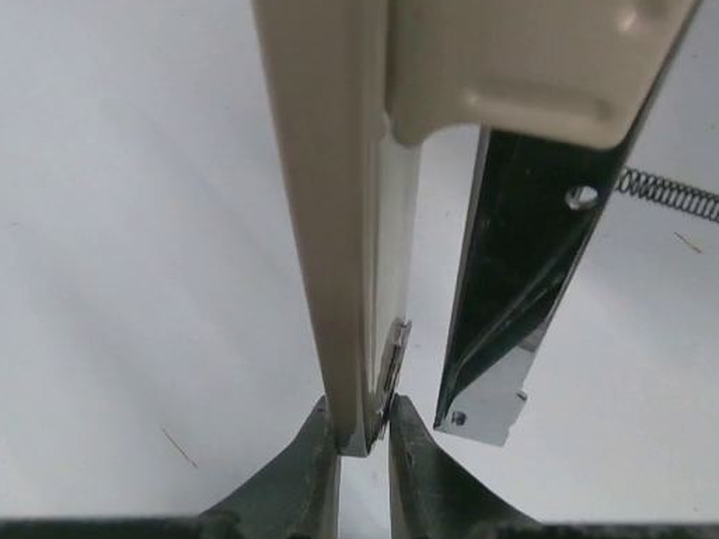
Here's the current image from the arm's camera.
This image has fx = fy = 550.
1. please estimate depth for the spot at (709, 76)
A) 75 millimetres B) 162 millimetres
B) 162 millimetres
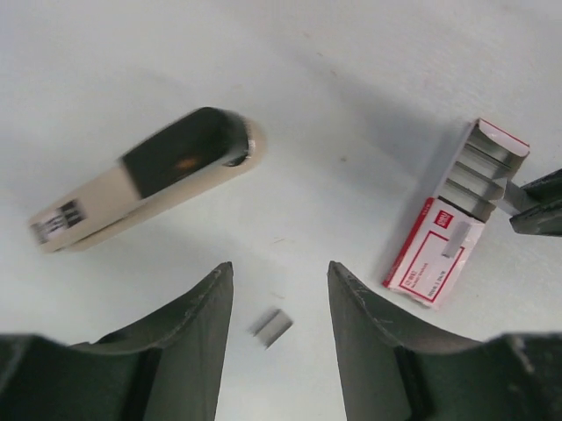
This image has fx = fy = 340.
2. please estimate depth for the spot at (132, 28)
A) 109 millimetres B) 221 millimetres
B) 221 millimetres
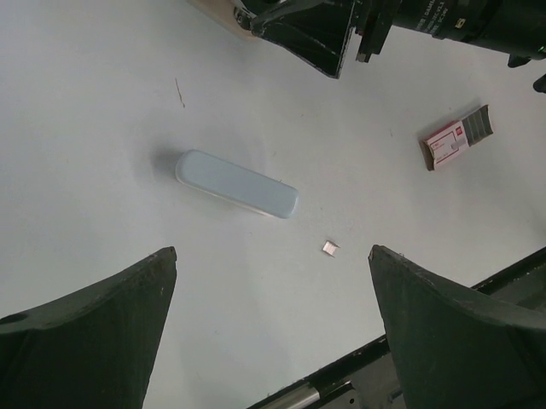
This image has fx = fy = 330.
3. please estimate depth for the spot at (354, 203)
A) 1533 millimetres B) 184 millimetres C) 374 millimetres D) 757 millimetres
C) 374 millimetres
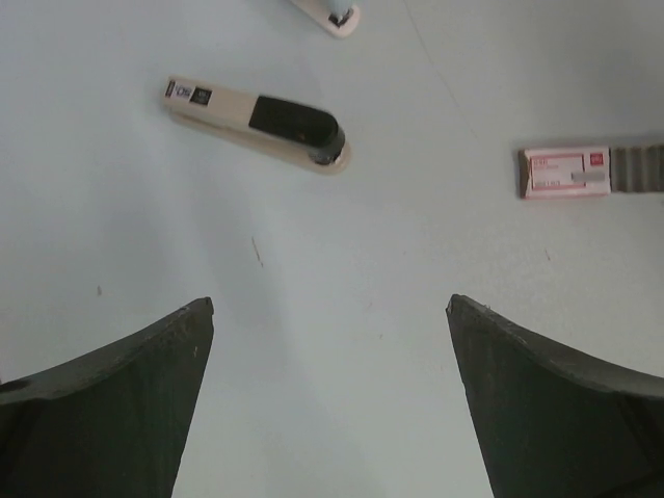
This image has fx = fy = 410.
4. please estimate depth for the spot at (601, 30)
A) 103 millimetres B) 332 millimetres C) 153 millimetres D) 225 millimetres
B) 332 millimetres
